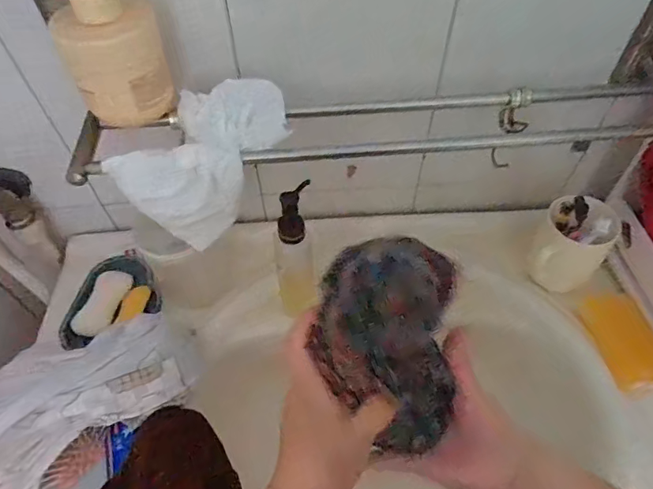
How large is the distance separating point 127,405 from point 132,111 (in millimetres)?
266

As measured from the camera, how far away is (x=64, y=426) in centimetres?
43.2

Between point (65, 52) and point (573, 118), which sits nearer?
point (65, 52)

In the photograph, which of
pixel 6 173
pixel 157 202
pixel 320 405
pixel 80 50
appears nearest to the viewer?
pixel 320 405

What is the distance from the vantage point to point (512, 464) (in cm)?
34.6

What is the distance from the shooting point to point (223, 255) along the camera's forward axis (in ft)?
2.014

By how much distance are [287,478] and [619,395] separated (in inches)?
15.56

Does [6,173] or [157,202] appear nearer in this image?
[157,202]

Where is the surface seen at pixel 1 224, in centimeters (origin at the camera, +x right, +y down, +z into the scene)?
(-37.5, -2.3, 54.9)

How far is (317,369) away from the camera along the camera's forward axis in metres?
0.326

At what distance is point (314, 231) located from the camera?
627mm

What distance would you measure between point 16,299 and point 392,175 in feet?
1.600

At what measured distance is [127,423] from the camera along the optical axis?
0.469 m

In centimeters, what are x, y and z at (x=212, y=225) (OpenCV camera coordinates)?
(-10.9, -1.9, 45.5)

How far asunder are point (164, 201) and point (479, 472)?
1.092 ft

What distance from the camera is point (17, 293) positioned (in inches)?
22.64

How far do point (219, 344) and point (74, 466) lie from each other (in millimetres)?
175

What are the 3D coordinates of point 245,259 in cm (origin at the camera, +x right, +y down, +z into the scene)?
(-10.9, 2.0, 63.8)

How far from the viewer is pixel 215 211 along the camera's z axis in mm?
427

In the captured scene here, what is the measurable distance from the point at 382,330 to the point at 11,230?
487mm

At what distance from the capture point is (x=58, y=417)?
422 millimetres

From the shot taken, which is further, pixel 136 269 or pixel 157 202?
pixel 136 269

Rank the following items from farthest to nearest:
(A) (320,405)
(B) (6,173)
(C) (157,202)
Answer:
(B) (6,173)
(C) (157,202)
(A) (320,405)
